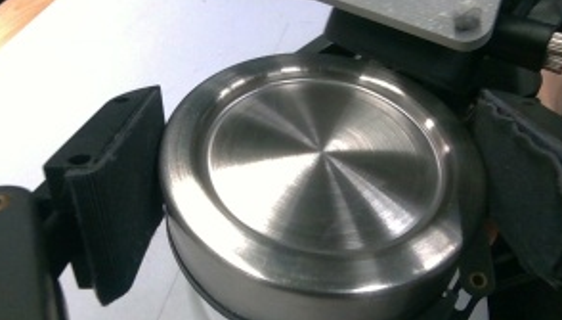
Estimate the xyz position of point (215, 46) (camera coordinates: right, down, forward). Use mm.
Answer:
(-70, -121, 447)

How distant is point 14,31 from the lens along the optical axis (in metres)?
0.511

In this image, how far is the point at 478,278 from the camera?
0.135 m

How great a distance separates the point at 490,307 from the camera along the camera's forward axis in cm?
26.3

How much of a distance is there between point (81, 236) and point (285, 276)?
0.123 ft

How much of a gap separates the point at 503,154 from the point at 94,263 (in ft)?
0.284

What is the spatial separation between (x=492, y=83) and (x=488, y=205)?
6.4 cm

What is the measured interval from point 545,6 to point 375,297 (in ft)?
0.305

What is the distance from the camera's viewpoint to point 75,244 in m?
0.077

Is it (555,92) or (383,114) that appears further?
(555,92)

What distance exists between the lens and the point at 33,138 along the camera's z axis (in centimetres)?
37.0

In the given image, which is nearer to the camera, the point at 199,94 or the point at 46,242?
the point at 46,242

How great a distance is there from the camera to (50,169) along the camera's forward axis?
0.072m

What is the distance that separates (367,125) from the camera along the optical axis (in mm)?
96

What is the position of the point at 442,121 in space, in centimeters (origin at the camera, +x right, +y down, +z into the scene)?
(3.9, -0.9, 9.8)

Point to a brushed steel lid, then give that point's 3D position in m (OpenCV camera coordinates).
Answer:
[318, 154], at (0.008, -0.001, 0.090)

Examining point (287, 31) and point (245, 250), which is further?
point (287, 31)

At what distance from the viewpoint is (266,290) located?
0.242 feet
